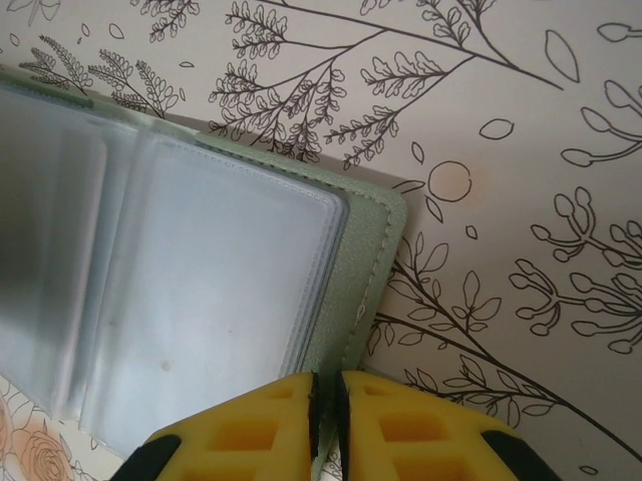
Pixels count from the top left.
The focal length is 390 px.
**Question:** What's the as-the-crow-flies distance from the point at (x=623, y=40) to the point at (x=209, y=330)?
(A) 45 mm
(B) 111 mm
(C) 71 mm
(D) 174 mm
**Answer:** B

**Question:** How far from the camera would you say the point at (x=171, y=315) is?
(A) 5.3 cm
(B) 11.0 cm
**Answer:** B

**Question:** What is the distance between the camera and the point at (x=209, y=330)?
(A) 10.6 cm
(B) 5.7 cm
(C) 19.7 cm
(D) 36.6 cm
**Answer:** A

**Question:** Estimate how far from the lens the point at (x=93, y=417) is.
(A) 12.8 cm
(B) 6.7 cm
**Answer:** A

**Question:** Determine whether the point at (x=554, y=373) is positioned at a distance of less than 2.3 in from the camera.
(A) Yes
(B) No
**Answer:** B

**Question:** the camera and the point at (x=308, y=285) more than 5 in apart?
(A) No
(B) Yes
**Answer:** A

